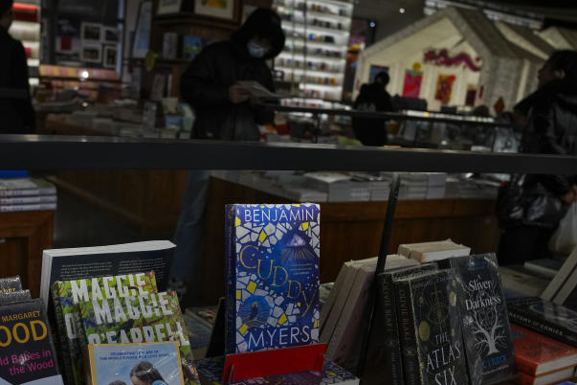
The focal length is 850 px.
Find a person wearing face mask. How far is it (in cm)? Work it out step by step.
Pixel: (222, 118)
Edge pixels: (170, 287), (256, 9)
Size in the image = sqrt((256 - 170)**2 + (287 - 9)**2) = 291 px
True size ~ 120.9 cm
Depth = focal length * true size / size in the image = 850 * 120.9 / 291 = 353.1 cm
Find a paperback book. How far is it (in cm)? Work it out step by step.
Pixel: (271, 276)
Edge pixels: (267, 349), (275, 205)
Size in the image = sqrt((275 - 267)**2 + (349 - 205)**2) = 144 px
True size ~ 24.7 cm
Depth = focal length * true size / size in the image = 850 * 24.7 / 144 = 145.8 cm
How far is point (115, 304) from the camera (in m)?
1.297
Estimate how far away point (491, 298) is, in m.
1.694
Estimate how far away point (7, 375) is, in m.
1.173
